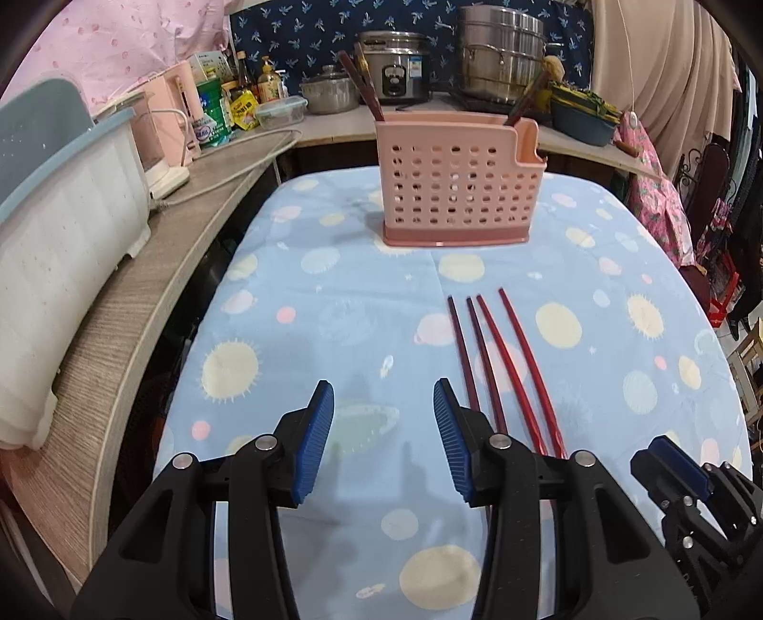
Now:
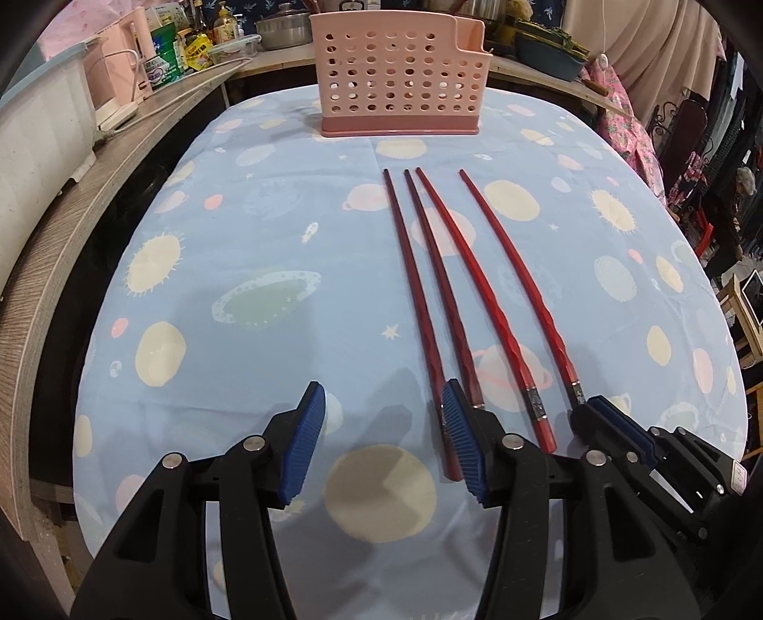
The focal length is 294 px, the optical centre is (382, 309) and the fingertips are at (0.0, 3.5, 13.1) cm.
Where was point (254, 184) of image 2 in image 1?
[325, 301]
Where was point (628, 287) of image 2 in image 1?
[650, 398]
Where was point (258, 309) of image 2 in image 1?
[345, 438]
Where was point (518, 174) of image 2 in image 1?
[565, 292]
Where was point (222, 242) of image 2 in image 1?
[301, 364]
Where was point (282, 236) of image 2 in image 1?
[360, 367]
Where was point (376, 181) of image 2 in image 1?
[442, 310]
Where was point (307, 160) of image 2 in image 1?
[374, 277]
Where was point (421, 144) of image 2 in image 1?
[479, 262]
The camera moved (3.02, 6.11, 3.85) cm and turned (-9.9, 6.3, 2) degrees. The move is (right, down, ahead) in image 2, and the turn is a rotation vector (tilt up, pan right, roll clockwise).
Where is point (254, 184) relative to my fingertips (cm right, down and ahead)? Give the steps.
Match in image 1: (325, 301)
Lens distortion: too large to triangulate
Depth ≈ 23.7 cm
Right of the camera ≈ -12.0 cm
Down from the camera ≈ -11.6 cm
Offset = (right, down, depth) - fingertips = (-12.0, -11.6, 23.7) - (0.0, 3.5, 13.1) = (-12.0, -15.1, 10.6) cm
Between the fingers? no
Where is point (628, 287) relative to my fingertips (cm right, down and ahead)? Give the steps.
Match in image 1: (650, 398)
Lens distortion: too large to triangulate
Depth ≈ 18.4 cm
Right of the camera ≈ 20.9 cm
Down from the camera ≈ -1.8 cm
Offset = (right, down, depth) - fingertips = (20.9, -1.8, 18.4) - (0.0, 3.5, 13.1) = (20.9, -5.3, 5.3) cm
Between the fingers? no
